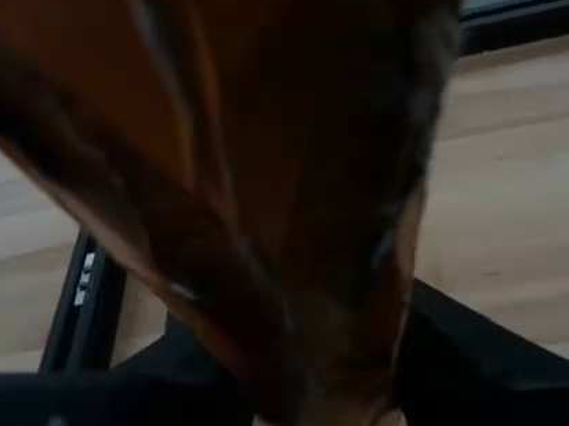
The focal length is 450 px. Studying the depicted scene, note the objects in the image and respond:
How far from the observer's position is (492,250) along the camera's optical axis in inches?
7.26

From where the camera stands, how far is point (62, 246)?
0.214 metres

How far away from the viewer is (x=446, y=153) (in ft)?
0.720

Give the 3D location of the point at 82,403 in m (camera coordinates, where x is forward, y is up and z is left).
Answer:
(0.035, -0.015, 0.016)

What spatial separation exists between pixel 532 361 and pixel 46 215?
0.230m

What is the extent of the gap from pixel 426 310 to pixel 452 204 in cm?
13.4

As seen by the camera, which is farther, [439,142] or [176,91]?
[439,142]

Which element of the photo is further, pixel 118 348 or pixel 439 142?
pixel 439 142

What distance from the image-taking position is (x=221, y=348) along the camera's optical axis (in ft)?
0.208

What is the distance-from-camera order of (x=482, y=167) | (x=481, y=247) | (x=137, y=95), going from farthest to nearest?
(x=482, y=167)
(x=481, y=247)
(x=137, y=95)

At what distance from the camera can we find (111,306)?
0.198 metres

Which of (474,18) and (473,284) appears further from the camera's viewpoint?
(474,18)

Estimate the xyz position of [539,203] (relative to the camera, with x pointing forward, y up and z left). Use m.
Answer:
(0.193, 0.004, -0.111)

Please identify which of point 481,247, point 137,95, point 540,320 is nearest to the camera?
point 137,95

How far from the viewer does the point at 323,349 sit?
0.229 feet

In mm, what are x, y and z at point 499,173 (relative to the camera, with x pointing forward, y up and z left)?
(207, 19, -100)

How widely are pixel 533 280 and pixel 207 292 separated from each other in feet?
0.514

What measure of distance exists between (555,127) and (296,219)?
0.209 meters

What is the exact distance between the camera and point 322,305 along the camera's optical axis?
0.212ft

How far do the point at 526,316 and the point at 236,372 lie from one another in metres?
0.137

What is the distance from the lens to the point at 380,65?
5.0 centimetres

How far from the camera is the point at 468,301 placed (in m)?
0.174

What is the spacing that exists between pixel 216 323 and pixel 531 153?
0.197m
